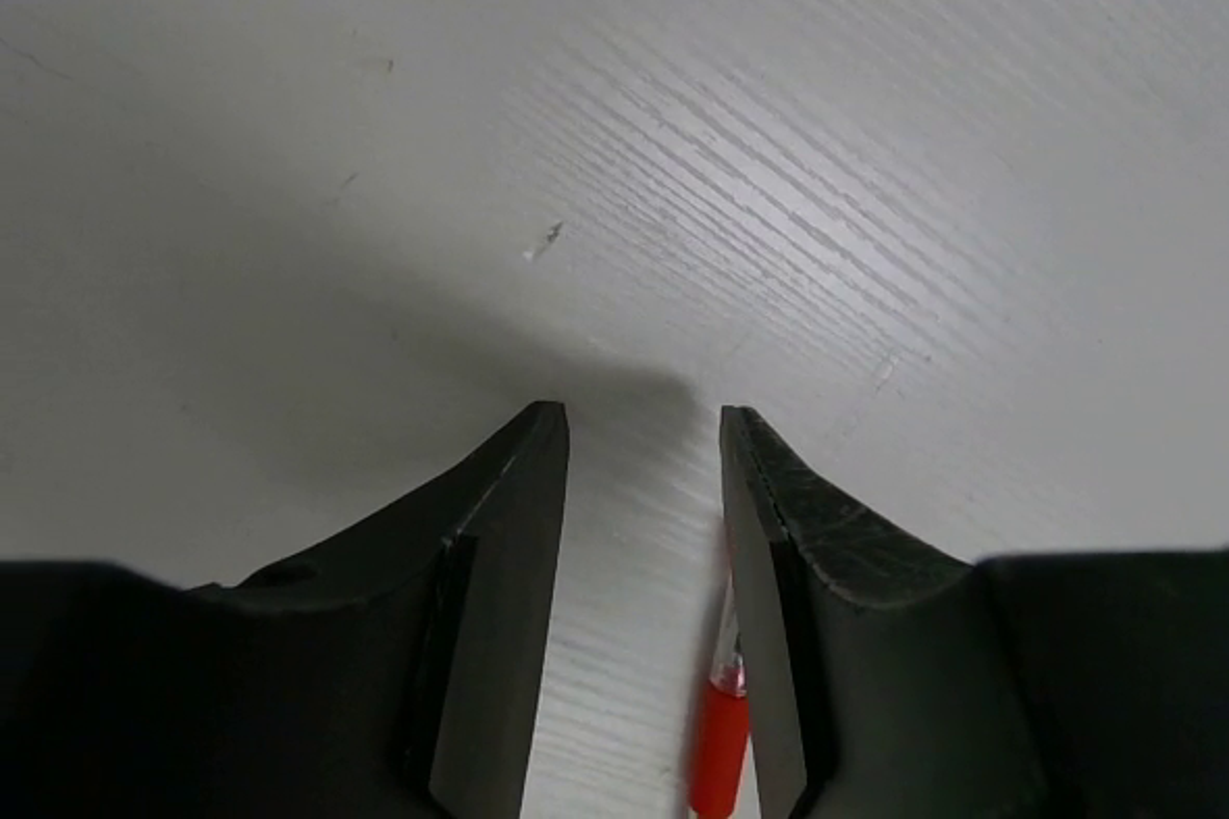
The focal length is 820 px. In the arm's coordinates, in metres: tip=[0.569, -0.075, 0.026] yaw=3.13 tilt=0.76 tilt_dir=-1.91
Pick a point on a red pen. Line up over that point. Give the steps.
Red pen: pixel (722, 720)
Where the gripper would land: (631, 411)
Offset right in the image ≈ 0.019 m
Offset up in the image ≈ -0.069 m
Image right, in the arm's axes = (cos(yaw), sin(yaw)) = (cos(3.13), sin(3.13)) = (-1.000, 0.012)
Image up, in the arm's axes = (-sin(yaw), cos(yaw)) = (-0.012, -1.000)
Move = offset right × image right + offset up × image up = 0.019 × (-1.000, 0.012) + (-0.069) × (-0.012, -1.000) = (-0.018, 0.069) m
Target = tip + move = (0.569, -0.075) + (-0.018, 0.069) = (0.551, -0.006) m
Distance to move = √((-0.018)² + 0.069²) = 0.071 m
Already lined up (within 0.02 m)? 0.071 ≥ 0.02, so no
